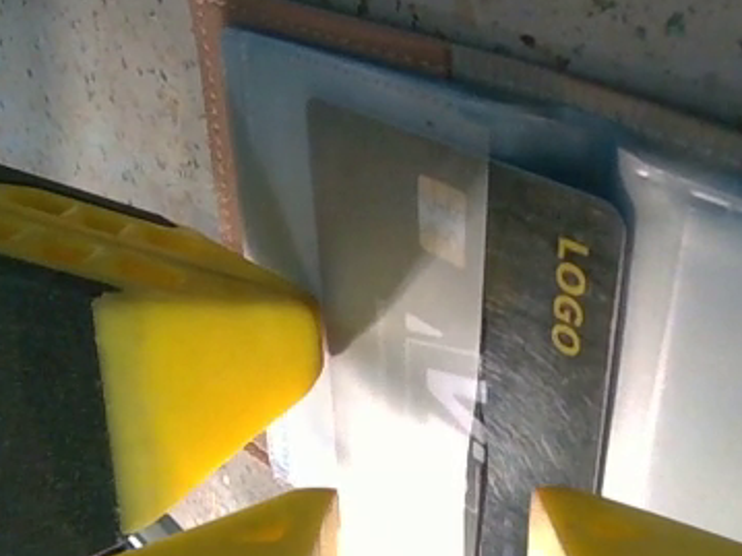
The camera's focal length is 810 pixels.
(1) Moving forward 4 centimeters along where it's aimed, does the hand stay short of the dark logo card at pixel <554, 323>? Return a boolean.
Solution: False
(2) Teleop check: in the wrist view, should I jog up or down to line up with the dark logo card at pixel <554, 323>, and how far? Tell me briefly.
Solution: 1.7 centimeters up in the tool frame.
(3) How far is the dark logo card at pixel <554, 323> laterally from where the fingertips are? Tell me briefly.
Solution: It comes to 1.5 centimeters to the right.
